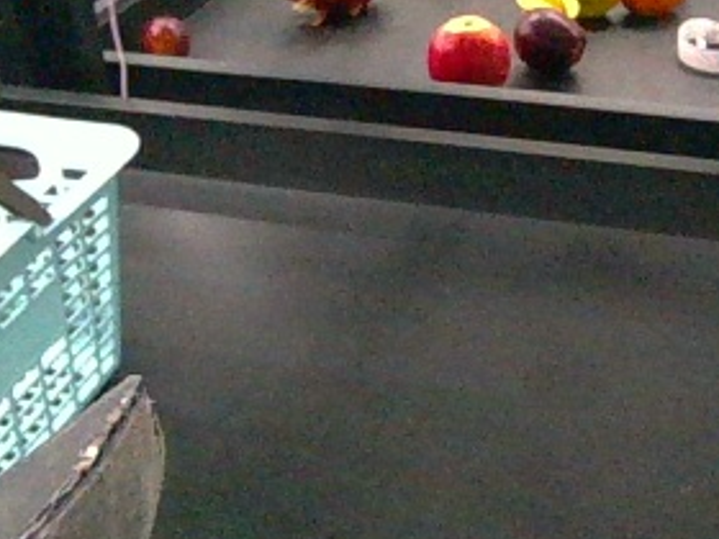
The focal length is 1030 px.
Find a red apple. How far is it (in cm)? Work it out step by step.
Position in the image: (466, 47)
Endpoints: (430, 50), (509, 50)
Apparent size = 509 − 430 = 79 px
Actual size ≈ 8.9 cm
Depth = focal length × actual size / apparent size = 1030 × 8.9 / 79 = 116.0 cm
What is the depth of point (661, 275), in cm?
86.8
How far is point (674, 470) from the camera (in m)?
0.68
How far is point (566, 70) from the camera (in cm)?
120.1
